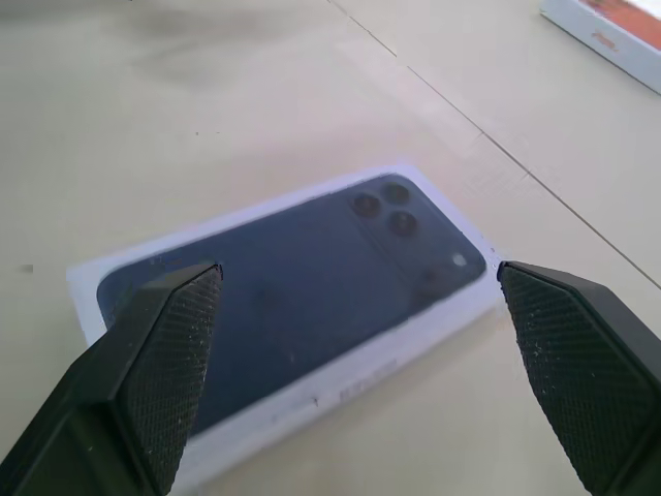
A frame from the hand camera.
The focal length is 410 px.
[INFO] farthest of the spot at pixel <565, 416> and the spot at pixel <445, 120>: spot at pixel <445, 120>
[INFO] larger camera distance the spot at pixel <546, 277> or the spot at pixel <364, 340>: spot at pixel <364, 340>
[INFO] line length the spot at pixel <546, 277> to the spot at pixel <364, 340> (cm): 7.1
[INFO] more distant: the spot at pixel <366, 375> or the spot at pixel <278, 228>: spot at pixel <278, 228>
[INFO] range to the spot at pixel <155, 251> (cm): 15.2
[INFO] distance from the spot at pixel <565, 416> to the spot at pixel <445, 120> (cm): 23.5
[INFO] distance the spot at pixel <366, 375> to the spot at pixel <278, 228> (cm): 6.7
